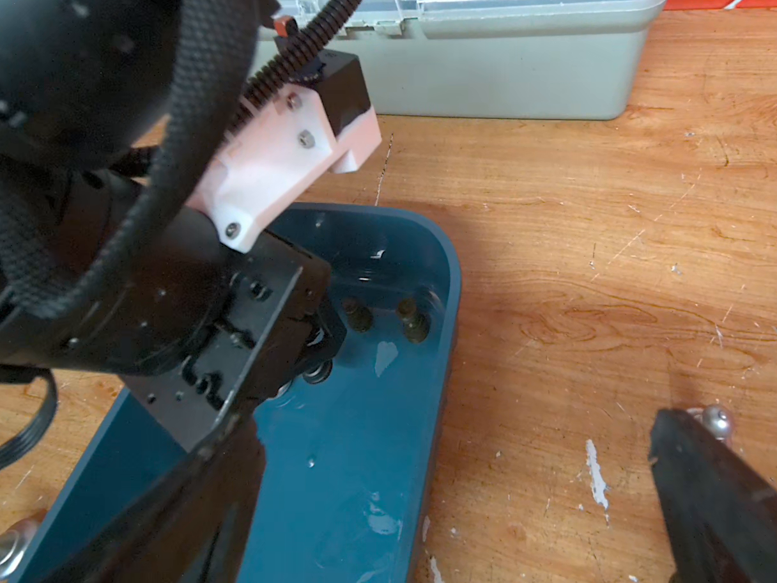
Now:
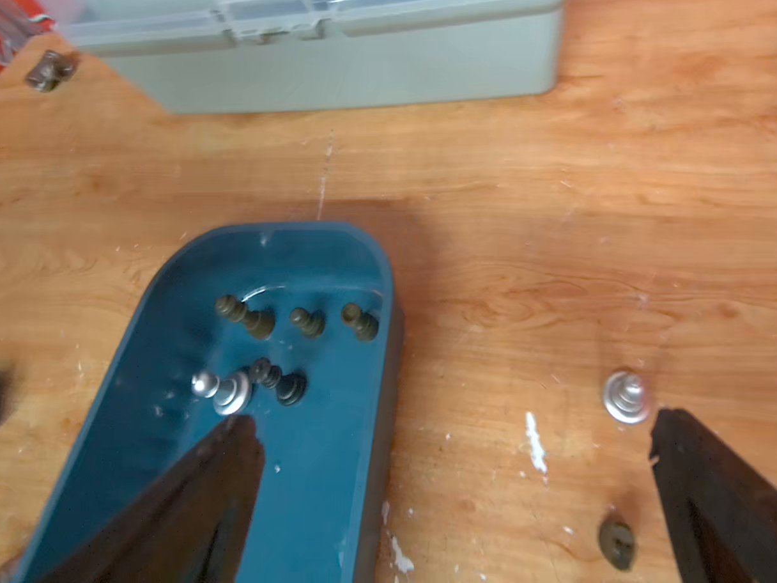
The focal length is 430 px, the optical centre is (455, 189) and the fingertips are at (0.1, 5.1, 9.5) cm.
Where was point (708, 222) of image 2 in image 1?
out of view
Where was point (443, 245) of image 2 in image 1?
[501, 256]
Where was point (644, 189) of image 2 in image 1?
[719, 222]
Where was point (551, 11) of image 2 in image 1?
[636, 30]
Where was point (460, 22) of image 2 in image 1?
[542, 33]
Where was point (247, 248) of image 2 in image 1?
[301, 230]
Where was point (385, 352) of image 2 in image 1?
[450, 343]
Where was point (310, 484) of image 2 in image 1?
[347, 482]
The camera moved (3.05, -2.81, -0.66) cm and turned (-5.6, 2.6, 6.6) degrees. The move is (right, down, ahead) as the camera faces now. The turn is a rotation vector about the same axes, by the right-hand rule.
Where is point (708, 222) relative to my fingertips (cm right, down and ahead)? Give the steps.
In image 1: out of view, so can't triangulate
Estimated depth: about 28.7 cm
Right of the camera: about 17.0 cm
Down from the camera: about 2.1 cm
From the fingertips = (right, down, depth) - fingertips = (17.0, 2.1, 28.7) - (0.1, 5.1, 9.5) = (16.9, -3.0, 19.2) cm
Would closing now pinch that exact spot? no
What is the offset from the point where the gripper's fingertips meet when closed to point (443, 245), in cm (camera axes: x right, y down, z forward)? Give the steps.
In image 1: (501, 256)
Lens distortion: small
Without the rotation = (501, 256) rotated by (5.6, -2.6, -6.6) degrees = (486, 209)
Disparity in x = 486 - 443 = 43 px
Pixels from centre = 486 - 455 = 31 px
Depth = (focal length * move right - pixels from centre * move ahead) / disparity = (430 * 3.05 - 31 * (-0.66)) / 43 = (1311.5 - (-20.46)) / 43 = 1331.96 / 43 = 31.0 cm
Right of the camera: about -0.8 cm
Down from the camera: about 3.8 cm
From the fingertips = (right, down, depth) - fingertips = (-0.8, 3.8, 31.0) - (0.1, 5.1, 9.5) = (-0.9, -1.3, 21.5) cm
Would closing now pinch that exact spot? no
